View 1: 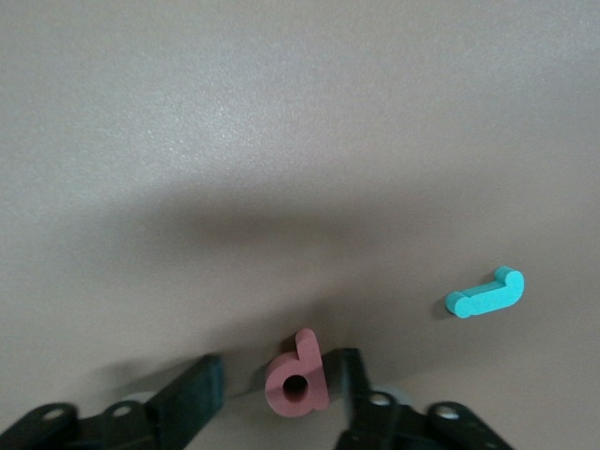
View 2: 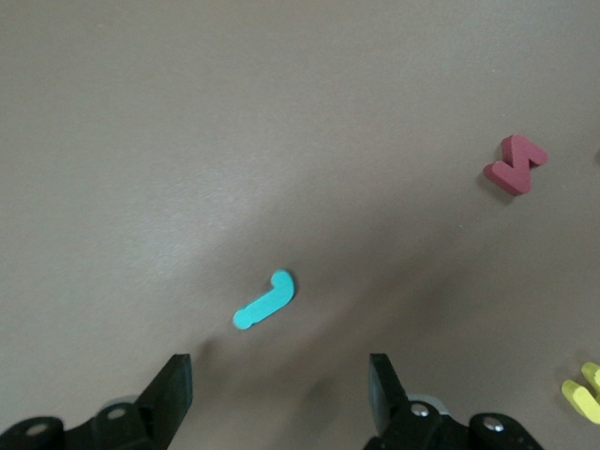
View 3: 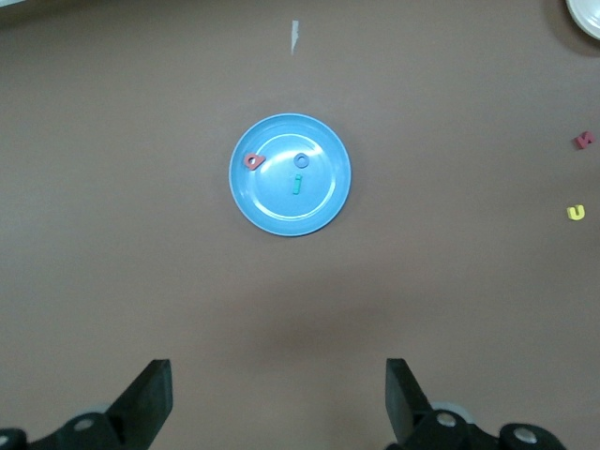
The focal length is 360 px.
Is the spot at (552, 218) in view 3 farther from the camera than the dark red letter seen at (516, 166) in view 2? yes
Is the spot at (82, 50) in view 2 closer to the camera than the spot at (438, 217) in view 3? yes
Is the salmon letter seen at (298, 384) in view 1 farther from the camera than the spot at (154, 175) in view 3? no
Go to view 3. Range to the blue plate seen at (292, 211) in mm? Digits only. 616
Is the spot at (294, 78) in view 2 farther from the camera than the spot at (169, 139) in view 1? yes
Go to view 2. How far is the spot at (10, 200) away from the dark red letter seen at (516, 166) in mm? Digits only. 249
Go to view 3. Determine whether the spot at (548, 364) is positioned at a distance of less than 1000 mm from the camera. yes
